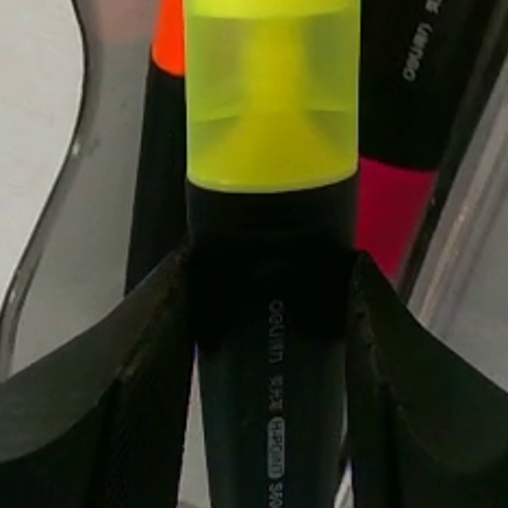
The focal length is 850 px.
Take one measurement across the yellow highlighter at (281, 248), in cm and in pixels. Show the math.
True size ≈ 2.6 cm
Opposite edges: (192, 248), (350, 248)
Size in pixels = 350 - 192 = 158 px
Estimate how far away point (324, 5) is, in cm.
12.6
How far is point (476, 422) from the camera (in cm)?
7.8
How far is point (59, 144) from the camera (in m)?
0.236
